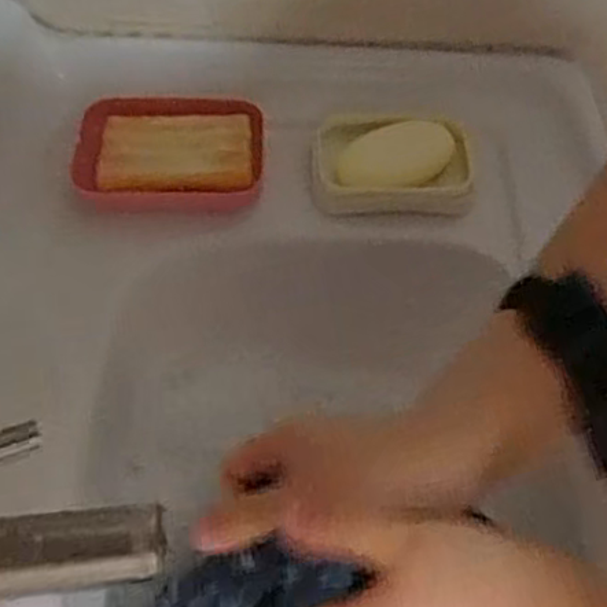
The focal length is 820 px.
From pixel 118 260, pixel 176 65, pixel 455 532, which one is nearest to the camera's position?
pixel 455 532

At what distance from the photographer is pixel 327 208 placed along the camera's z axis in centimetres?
58.8

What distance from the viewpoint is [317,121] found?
24.70 inches

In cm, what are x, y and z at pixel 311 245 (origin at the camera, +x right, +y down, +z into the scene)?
(0.6, -4.3, 59.3)

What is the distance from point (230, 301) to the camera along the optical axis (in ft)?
1.95

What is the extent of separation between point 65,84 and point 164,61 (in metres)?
0.08

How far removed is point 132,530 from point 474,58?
449 millimetres

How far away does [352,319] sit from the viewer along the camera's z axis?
2.002 feet

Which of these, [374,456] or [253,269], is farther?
[253,269]

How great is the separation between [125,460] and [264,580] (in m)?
0.19

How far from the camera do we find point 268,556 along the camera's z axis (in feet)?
1.30

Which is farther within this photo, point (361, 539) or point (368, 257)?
point (368, 257)

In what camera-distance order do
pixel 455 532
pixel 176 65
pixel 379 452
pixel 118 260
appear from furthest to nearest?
1. pixel 176 65
2. pixel 118 260
3. pixel 379 452
4. pixel 455 532

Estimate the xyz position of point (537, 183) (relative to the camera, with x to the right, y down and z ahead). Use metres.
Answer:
(0.174, -0.088, 0.594)

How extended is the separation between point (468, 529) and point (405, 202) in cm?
28.2

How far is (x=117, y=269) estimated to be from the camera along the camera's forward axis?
0.57 metres

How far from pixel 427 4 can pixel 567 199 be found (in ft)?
0.61

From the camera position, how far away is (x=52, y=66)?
2.108ft

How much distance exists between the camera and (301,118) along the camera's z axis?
627 millimetres

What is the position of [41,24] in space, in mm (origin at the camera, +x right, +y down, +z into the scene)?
(-198, -212, 621)

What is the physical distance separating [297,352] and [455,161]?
0.589ft

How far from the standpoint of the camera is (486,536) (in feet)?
1.15

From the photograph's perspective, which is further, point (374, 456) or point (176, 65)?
point (176, 65)
